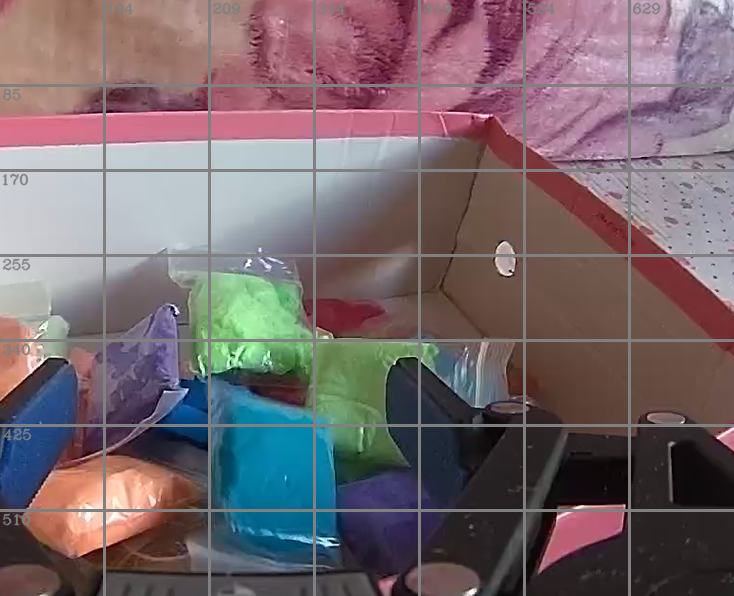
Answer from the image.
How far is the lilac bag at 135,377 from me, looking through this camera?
approximately 228 mm
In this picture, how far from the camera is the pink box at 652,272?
approximately 261 mm
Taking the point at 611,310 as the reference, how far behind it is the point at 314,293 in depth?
approximately 59 mm
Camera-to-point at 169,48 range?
approximately 380 mm
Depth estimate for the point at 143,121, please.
approximately 252 mm
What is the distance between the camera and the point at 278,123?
approximately 280 mm
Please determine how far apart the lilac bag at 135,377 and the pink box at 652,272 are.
approximately 192 mm
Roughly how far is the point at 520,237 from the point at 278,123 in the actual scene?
approximately 127 mm
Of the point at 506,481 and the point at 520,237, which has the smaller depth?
the point at 506,481
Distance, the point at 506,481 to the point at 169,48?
approximately 362 mm
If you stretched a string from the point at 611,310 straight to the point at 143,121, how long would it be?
approximately 200 mm
